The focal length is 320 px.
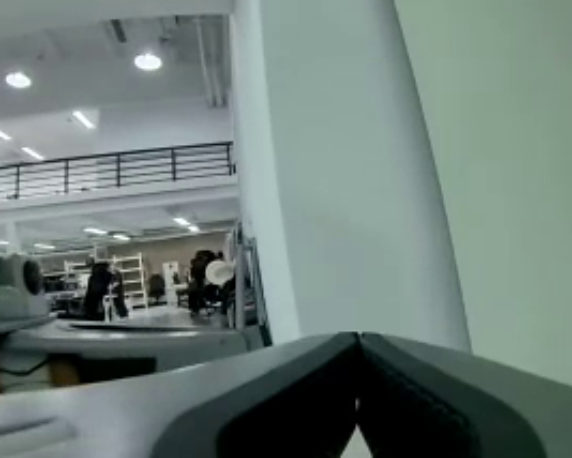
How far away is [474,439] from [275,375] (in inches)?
1.97

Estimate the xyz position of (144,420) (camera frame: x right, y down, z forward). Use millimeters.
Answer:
(-32, 41, 66)

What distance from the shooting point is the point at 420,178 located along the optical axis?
0.382 metres

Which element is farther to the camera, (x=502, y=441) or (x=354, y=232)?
(x=354, y=232)

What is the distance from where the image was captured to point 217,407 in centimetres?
7.2

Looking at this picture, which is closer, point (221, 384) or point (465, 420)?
point (465, 420)

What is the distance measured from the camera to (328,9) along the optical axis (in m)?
0.395

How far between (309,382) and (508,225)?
0.284 metres

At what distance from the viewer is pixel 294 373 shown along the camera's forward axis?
85 mm

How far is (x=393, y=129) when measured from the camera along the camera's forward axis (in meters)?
0.386

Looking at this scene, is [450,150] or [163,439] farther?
[450,150]

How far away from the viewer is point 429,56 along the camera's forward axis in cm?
35.5

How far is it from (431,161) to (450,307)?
19.2 cm

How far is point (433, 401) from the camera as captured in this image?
68 millimetres

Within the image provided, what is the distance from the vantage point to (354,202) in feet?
1.222

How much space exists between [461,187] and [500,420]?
336 millimetres

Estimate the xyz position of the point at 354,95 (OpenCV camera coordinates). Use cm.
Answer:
(8.4, -17.3, 38.6)

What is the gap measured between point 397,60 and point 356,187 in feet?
0.667

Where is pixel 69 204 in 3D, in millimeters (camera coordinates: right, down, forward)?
(-3780, -329, 5375)

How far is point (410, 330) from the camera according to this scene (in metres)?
0.361

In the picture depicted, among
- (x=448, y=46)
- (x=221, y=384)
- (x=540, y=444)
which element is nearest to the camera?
(x=540, y=444)

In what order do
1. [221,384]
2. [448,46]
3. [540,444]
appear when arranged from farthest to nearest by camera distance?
[448,46] > [221,384] > [540,444]

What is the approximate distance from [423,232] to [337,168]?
13.4 centimetres
